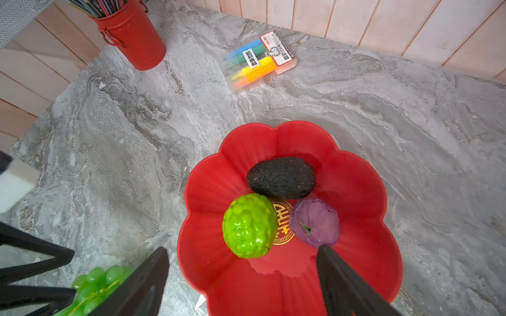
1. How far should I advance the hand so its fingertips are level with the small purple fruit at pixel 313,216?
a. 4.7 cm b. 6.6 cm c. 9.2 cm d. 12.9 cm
c.
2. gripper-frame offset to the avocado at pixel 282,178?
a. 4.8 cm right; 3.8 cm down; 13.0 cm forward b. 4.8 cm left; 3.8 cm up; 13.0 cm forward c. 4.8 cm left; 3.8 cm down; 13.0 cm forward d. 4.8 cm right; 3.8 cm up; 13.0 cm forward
a.
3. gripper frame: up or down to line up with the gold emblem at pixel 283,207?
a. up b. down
b.
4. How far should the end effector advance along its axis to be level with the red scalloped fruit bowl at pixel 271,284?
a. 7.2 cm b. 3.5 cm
a.
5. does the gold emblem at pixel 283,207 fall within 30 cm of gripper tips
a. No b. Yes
b.
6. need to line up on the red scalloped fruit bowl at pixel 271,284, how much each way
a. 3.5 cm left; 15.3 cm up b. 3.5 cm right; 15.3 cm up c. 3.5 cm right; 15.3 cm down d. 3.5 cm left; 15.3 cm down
c.
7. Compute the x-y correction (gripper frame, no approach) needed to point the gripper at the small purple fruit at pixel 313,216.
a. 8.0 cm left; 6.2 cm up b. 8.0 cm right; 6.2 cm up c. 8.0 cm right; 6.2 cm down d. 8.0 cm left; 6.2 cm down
c.
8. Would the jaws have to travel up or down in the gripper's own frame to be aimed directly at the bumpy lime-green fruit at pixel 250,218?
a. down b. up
a.
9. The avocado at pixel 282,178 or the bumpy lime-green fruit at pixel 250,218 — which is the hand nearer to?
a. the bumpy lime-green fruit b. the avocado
a.
